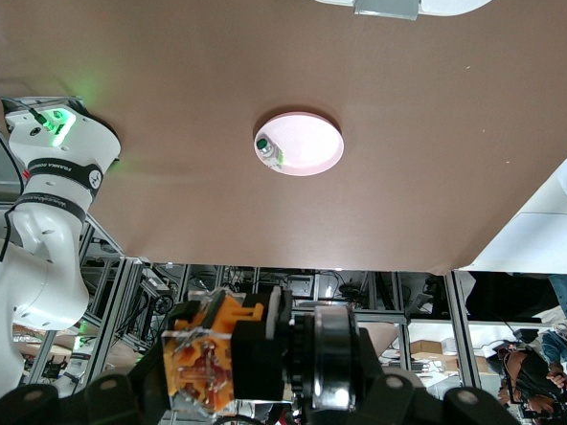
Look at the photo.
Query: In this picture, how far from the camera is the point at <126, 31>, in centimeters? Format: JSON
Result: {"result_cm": 58.6}
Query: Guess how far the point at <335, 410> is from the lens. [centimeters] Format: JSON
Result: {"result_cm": 12.4}
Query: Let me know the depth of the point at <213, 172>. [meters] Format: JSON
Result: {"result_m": 0.889}
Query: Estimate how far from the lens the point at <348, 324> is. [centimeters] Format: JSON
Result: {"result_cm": 12.7}
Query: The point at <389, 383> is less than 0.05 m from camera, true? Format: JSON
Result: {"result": false}
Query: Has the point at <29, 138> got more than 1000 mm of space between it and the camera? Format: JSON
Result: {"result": false}
